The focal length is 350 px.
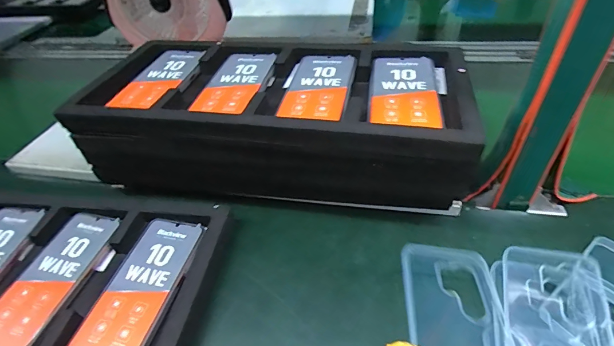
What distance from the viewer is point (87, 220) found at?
1.524 feet

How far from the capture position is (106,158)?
0.466 metres

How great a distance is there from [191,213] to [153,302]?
4.67 inches

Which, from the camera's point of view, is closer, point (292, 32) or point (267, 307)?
point (267, 307)

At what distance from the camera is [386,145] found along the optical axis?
0.348 m

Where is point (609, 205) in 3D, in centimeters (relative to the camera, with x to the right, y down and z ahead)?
(38.1, 4.2, 44.3)

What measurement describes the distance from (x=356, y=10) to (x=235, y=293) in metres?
0.875

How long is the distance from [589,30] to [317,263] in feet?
1.121

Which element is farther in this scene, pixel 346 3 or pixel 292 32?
pixel 346 3

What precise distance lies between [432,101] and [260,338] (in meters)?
0.320

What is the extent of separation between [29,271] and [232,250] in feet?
0.788

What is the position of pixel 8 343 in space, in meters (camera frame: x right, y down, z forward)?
(-0.302, 0.173, 0.356)

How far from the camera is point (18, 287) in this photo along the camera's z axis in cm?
40.0

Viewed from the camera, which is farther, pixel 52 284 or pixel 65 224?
pixel 65 224

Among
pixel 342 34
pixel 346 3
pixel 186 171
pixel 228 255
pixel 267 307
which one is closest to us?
pixel 267 307

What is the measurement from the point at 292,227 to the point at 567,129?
0.325 m

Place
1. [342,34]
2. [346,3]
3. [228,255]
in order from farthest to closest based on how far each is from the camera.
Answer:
[346,3]
[342,34]
[228,255]

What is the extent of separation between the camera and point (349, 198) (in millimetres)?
441

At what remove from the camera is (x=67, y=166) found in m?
0.565

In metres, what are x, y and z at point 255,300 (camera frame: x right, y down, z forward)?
(-0.056, 0.139, 0.384)

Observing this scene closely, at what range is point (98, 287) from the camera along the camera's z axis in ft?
1.341

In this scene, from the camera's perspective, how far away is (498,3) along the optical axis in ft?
3.751

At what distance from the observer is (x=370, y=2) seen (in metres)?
1.029
